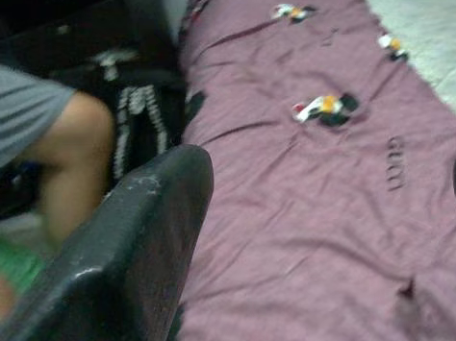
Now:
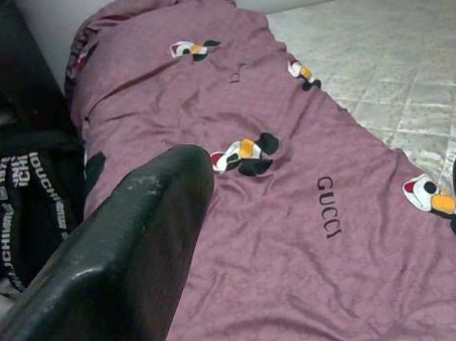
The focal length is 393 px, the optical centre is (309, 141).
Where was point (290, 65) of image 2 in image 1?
[380, 37]
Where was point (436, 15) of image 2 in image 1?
out of view
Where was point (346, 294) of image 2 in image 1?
[398, 238]
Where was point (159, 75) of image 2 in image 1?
[259, 32]
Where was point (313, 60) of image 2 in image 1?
[404, 34]
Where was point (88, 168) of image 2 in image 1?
[189, 104]
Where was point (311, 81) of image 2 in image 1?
[398, 53]
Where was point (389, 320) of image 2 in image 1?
[433, 267]
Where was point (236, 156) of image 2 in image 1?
[317, 109]
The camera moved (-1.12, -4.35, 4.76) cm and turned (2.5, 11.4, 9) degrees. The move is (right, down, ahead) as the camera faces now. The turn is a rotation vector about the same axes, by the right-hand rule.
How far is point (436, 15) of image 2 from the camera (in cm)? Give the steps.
Match in image 1: out of view, so can't triangulate
Depth ≈ 122.0 cm
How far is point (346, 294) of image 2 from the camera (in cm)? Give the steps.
Match in image 1: (398, 238)
Lens distortion: small
Corrected for the turn = (398, 238) rotated by (-2.5, -11.4, -9) degrees = (334, 244)
Disparity in y = 244 − 294 = -50 px
Pixels from centre = 244 − 141 = 103 px
Depth = (focal length × move down − pixels from centre × move ahead) / disparity = (393 × (-4.35) − 103 × 4.76) / (-50) = (-1709.55 − 490.28) / (-50) = -2199.83 / (-50) = 44.0 cm
